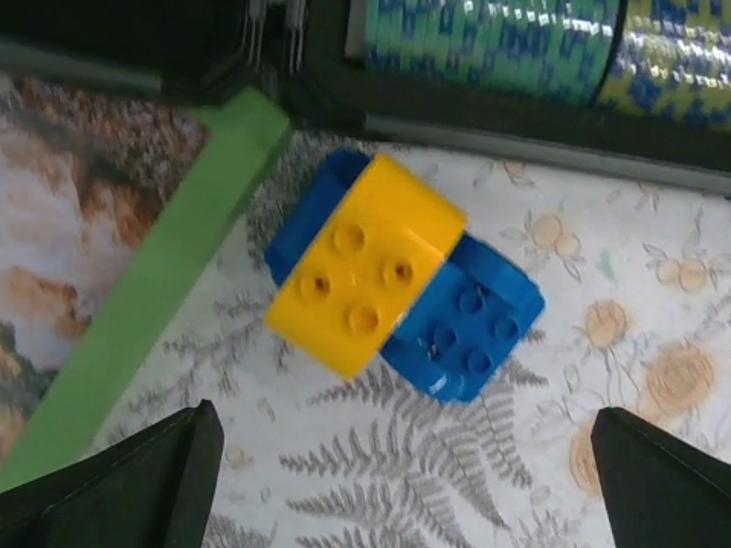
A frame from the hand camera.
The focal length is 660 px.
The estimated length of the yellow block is 58 millimetres.
